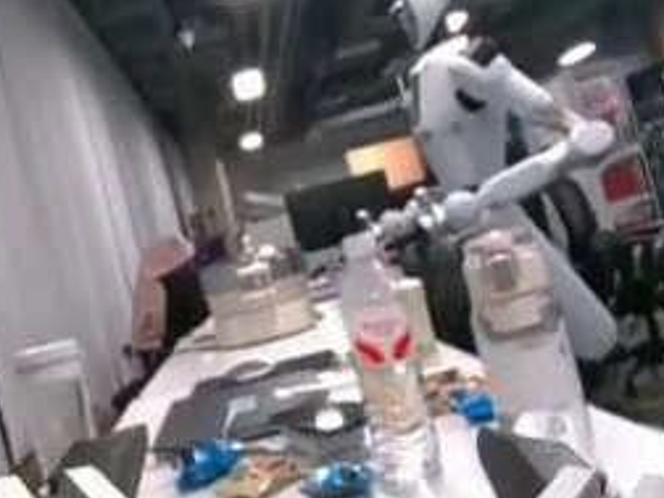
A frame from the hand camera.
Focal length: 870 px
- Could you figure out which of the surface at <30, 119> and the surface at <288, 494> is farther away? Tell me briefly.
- The surface at <30, 119>, it's more distant.
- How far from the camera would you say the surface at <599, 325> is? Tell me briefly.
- 2.3 m or so.
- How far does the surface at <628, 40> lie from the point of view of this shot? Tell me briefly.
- Depth: 7.5 m.
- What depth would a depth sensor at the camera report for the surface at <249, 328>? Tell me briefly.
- It's roughly 2.2 m from the lens.
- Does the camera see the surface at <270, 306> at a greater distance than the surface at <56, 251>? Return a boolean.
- False
